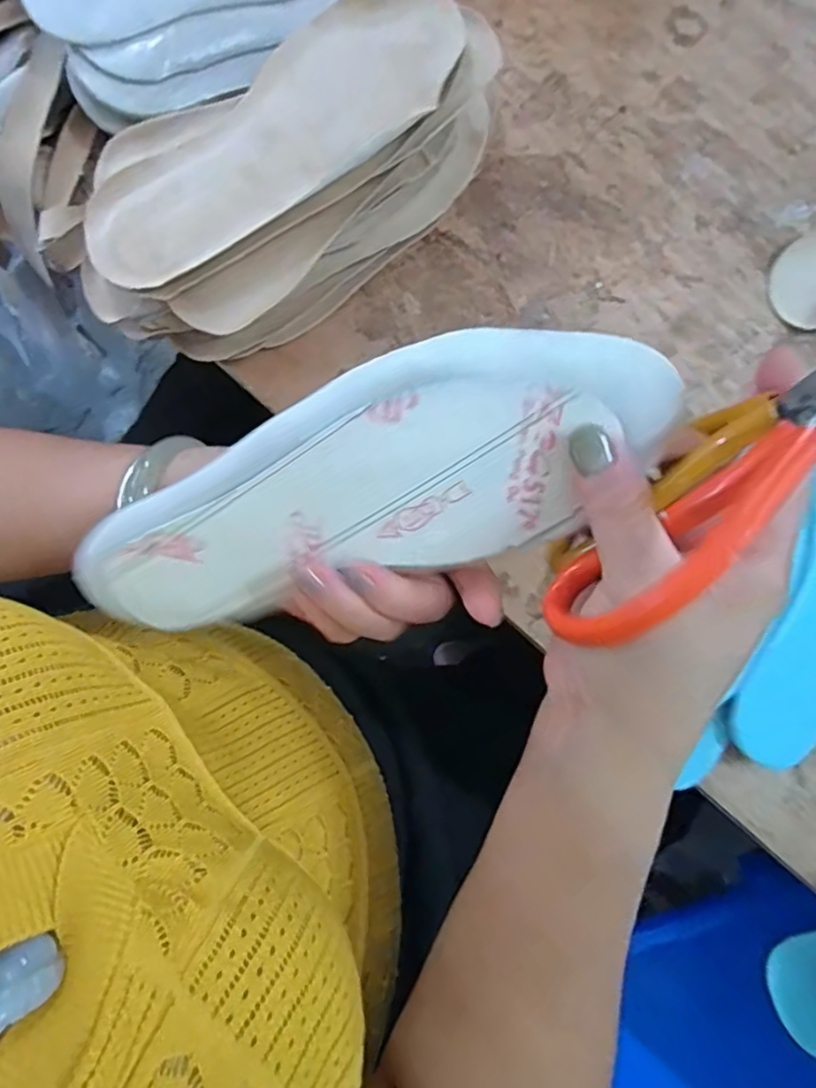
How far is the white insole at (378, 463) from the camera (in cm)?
24.1
